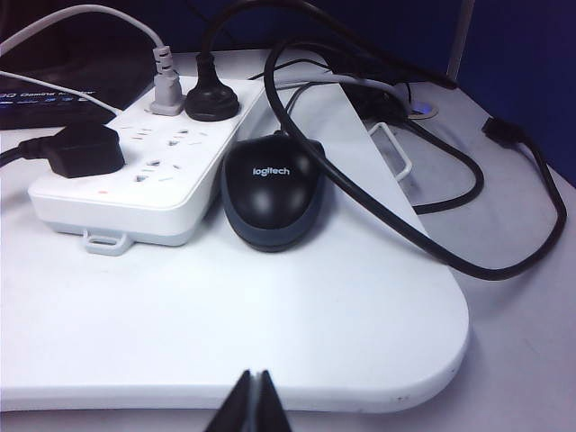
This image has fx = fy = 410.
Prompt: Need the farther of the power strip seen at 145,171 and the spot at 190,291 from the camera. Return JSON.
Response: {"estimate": "power strip seen at 145,171"}

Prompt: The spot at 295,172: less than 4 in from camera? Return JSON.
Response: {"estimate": false}

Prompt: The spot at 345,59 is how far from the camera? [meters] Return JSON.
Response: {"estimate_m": 0.491}

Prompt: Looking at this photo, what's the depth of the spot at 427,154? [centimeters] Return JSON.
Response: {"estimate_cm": 43.8}

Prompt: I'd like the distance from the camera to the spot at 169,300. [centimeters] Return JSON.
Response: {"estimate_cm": 19.8}

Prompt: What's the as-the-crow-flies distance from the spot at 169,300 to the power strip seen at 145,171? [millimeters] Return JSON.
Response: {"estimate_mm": 79}

